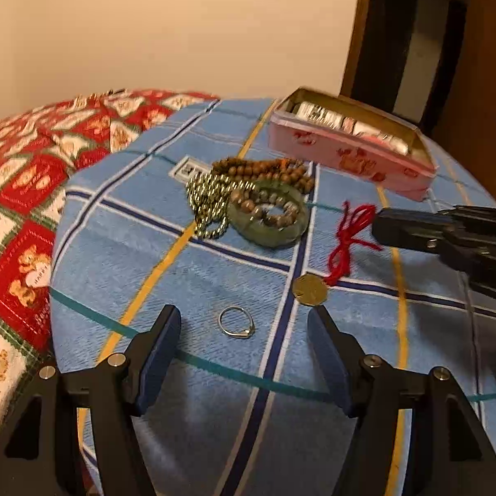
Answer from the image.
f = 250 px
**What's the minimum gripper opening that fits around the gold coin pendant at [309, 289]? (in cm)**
2.4 cm

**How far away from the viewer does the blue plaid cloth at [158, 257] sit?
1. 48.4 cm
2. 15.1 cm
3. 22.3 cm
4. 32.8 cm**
2. 15.1 cm

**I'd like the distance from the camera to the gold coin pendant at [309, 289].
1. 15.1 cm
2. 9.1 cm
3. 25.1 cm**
1. 15.1 cm

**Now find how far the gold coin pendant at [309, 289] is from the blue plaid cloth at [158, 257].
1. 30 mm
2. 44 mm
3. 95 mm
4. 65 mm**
3. 95 mm

